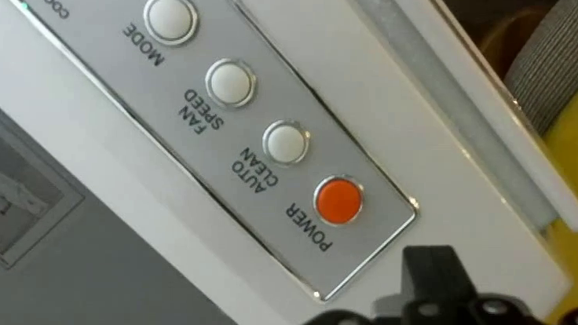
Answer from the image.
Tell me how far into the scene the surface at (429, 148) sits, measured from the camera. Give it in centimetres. The camera is 19.6 centimetres from the surface at (429, 148).
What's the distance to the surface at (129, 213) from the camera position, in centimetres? Maybe 18.9 centimetres.
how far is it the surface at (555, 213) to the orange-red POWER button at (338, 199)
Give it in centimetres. Around 9.4 centimetres, point to point.
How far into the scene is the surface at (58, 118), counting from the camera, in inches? About 7.1 inches.
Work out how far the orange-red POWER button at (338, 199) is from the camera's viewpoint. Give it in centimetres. It's roughly 19.3 centimetres from the lens.
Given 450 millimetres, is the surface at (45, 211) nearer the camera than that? Yes
